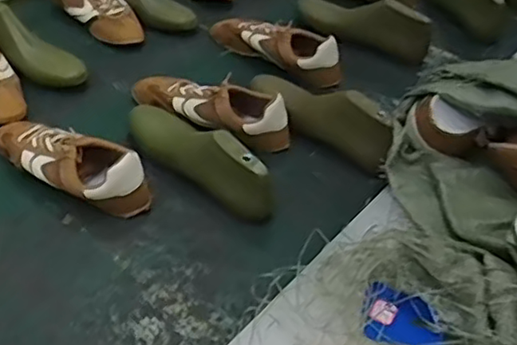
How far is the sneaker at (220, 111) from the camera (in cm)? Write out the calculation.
Edges: (132, 88), (289, 130)
Actual size parallel to the image plane ≈ 25.9 cm
Size in pixels = √((289 - 132)² + (130 - 88)²) = 163 px
Focal length ≈ 610 px
Depth = focal length · actual size / size in pixels = 610 · 25.9 / 163 = 96.9 cm
